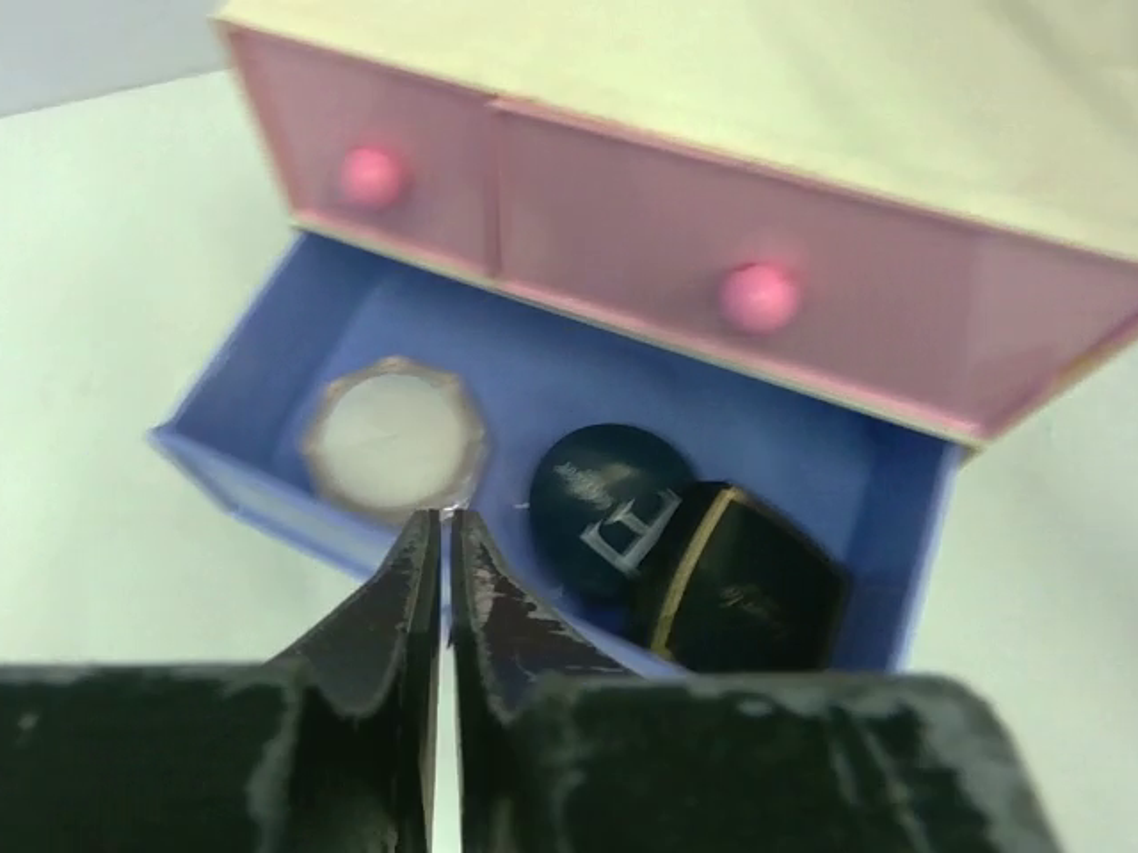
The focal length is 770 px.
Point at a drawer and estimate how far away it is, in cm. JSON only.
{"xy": [918, 315], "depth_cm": 18.7}
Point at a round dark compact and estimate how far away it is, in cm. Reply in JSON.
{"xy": [614, 475], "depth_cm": 26.8}
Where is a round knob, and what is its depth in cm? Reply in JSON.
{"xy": [761, 292], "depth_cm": 19.1}
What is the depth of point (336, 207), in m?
0.252
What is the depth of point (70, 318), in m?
0.451
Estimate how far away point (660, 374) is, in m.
0.315
